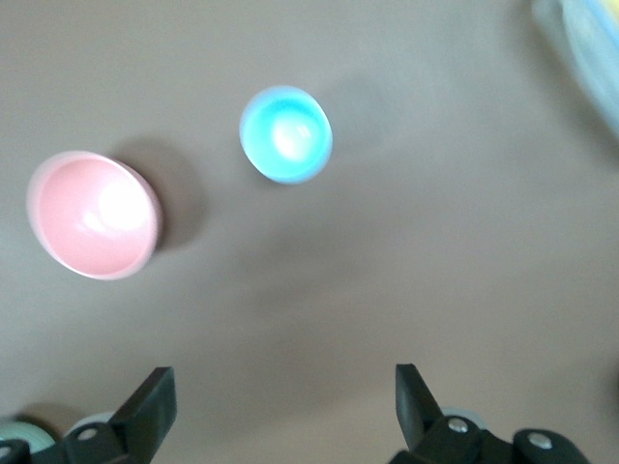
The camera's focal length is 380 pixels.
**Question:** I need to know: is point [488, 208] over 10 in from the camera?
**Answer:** yes

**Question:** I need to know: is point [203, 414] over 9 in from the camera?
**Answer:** yes

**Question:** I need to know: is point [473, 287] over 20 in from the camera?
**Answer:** no

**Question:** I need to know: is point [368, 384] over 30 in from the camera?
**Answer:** no

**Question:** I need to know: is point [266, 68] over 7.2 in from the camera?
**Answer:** yes

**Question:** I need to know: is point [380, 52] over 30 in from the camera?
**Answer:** no

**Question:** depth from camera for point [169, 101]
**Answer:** about 15.8 in

